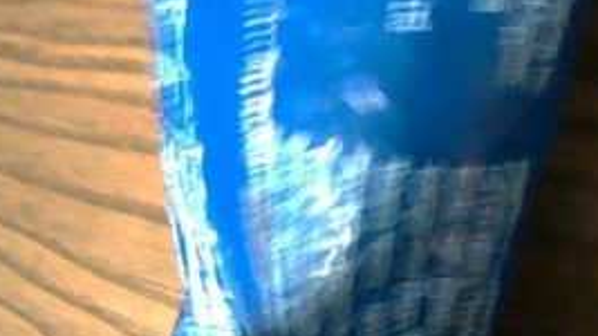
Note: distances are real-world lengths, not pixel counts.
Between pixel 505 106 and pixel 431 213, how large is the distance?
0.48 inches

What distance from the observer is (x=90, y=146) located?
143 mm

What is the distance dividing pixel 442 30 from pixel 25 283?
5.28 inches

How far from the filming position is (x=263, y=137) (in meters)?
0.071

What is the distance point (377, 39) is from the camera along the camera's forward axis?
64mm

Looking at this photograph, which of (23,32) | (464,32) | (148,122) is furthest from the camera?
(23,32)

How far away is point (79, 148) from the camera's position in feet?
0.476

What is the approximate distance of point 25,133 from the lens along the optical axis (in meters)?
0.157

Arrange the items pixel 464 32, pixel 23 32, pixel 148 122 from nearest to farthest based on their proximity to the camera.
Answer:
pixel 464 32, pixel 148 122, pixel 23 32

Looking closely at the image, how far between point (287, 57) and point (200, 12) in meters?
0.012

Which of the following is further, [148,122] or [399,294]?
[148,122]

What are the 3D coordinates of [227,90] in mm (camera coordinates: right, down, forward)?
(-7, -8, 73)

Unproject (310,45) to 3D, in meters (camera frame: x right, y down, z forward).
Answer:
(0.001, -0.011, 0.066)

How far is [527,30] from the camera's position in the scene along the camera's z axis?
6.5cm

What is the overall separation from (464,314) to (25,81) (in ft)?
0.377

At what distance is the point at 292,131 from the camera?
2.72 inches

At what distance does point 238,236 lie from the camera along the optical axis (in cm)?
7.6

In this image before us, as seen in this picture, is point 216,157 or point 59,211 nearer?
point 216,157

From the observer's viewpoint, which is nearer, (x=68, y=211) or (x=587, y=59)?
(x=587, y=59)

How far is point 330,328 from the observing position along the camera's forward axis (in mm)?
71

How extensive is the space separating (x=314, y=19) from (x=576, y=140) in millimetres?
35

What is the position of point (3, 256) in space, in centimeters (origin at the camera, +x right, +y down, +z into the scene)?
(-6.8, 2.0, 17.3)
